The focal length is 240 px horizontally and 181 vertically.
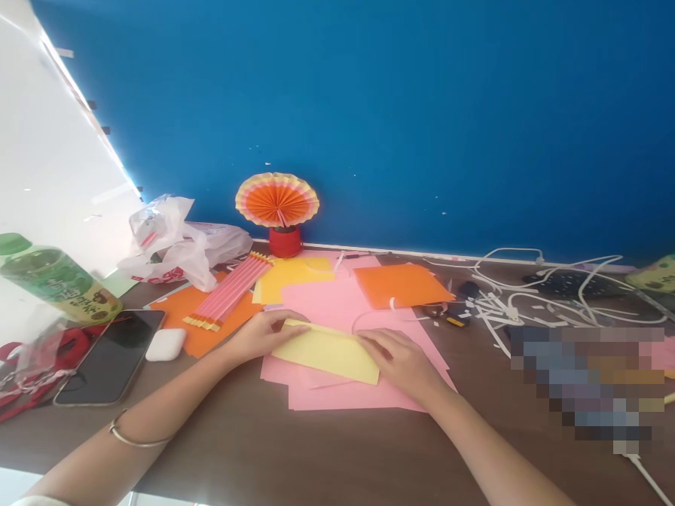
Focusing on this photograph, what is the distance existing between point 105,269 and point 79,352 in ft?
0.655

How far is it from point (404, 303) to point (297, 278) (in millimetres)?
203

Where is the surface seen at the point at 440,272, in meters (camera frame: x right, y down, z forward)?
(0.215, 0.052, 0.562)

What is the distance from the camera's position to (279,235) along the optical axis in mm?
486

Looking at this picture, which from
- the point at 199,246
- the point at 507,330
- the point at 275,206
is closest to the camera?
the point at 199,246

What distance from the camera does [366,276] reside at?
50.3 centimetres

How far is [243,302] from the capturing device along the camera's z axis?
411 millimetres

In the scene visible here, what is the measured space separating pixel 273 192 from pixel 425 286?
36.6 centimetres

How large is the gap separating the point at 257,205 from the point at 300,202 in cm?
7.6

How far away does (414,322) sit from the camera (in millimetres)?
431

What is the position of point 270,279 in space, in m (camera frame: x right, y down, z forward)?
(-0.133, 0.069, 0.462)

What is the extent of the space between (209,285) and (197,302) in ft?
0.143

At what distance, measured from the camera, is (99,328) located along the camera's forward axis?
1.062 ft

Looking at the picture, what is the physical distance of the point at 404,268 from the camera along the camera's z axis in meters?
0.544

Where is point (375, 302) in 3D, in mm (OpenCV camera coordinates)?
(64, 114, 448)

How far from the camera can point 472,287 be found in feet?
1.736

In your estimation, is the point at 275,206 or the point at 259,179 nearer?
the point at 259,179

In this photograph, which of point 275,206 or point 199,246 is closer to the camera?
point 199,246

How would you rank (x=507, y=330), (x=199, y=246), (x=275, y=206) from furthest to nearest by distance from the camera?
1. (x=507, y=330)
2. (x=275, y=206)
3. (x=199, y=246)

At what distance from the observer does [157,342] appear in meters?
0.314

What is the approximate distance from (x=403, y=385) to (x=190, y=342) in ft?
0.975

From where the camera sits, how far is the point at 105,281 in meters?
0.397
